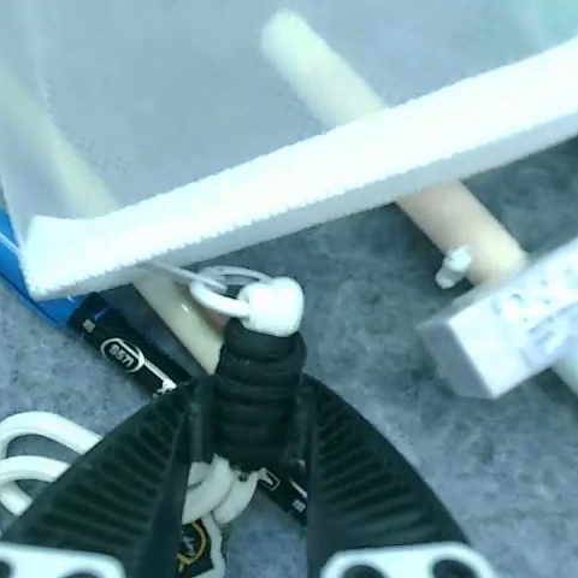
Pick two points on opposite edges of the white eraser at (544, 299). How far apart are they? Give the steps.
Real size ≈ 1.6 cm
Opposite edges: (526, 267), (573, 349)
Apparent size = sqrt((573 - 526)^2 + (349 - 267)^2) = 95 px
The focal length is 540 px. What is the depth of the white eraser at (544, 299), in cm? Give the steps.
Depth = focal length * real size / apparent size = 540 * 1.6 / 95 = 9.1 cm
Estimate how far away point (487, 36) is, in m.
0.115
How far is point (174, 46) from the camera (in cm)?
12.9
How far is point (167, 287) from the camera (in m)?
0.135
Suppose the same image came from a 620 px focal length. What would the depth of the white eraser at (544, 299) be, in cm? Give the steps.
Depth = focal length * real size / apparent size = 620 * 1.6 / 95 = 10.4 cm
